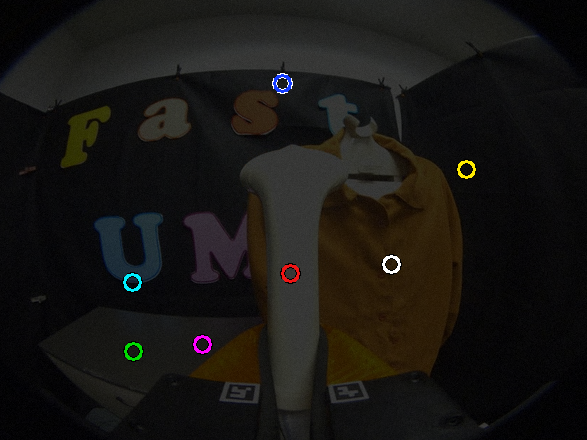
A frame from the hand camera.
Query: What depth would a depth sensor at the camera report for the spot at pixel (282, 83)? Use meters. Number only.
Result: 0.945
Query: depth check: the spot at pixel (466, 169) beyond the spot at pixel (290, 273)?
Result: Yes
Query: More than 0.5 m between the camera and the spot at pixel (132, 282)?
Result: Yes
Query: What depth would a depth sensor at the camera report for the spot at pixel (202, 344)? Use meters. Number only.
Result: 0.394
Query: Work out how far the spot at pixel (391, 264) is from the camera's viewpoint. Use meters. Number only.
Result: 0.388
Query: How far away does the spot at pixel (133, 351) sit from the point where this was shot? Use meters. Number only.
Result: 0.307
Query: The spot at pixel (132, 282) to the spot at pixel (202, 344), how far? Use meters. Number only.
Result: 0.577
